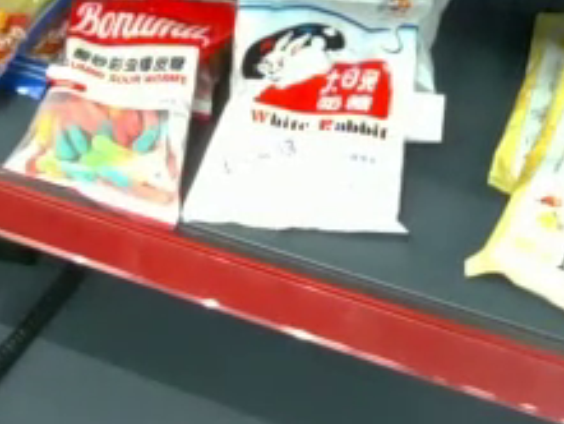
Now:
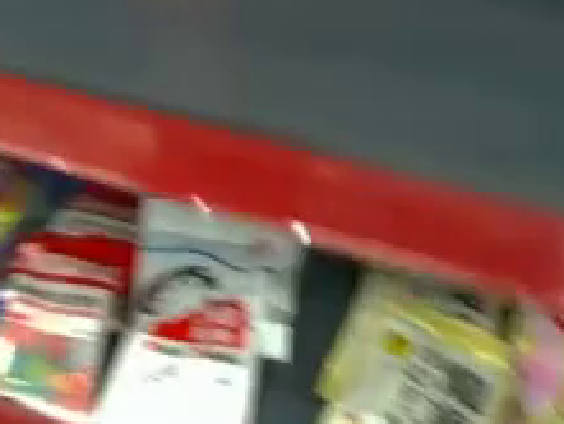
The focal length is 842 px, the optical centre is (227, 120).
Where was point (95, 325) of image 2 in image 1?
[180, 96]
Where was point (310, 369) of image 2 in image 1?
[479, 147]
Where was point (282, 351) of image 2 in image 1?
[434, 124]
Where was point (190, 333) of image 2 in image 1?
[312, 101]
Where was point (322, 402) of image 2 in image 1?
[494, 192]
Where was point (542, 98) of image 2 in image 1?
out of view
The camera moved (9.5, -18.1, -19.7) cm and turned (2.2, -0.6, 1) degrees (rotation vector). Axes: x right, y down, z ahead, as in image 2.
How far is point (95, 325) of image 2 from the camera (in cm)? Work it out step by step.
Same point in image 1: (180, 96)
Lens distortion: small
Corrected for the turn = (180, 96) rotated by (-2.2, 0.6, -1) degrees = (189, 129)
Parallax in y = 129 - 325 = -196 px
Pixels from centre = 129 - 120 = 9 px
Depth = (focal length × move down - pixels from centre × move ahead) / parallax = (842 × (-18.1) - 9 × (-19.7)) / (-196) = (-15240.2 - (-177.3)) / (-196) = -15062.9 / (-196) = 76.9 cm
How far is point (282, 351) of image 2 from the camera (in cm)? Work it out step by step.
Same point in image 1: (434, 124)
Lens distortion: small
Corrected for the turn = (434, 124) rotated by (-2.2, 0.6, -1) degrees = (444, 153)
Parallax in y = 153 - 351 = -198 px
Pixels from centre = 153 - 120 = 33 px
Depth = (focal length × move down - pixels from centre × move ahead) / parallax = (842 × (-18.1) - 33 × (-19.7)) / (-198) = (-15240.2 - (-650.1)) / (-198) = -14590.1 / (-198) = 73.7 cm
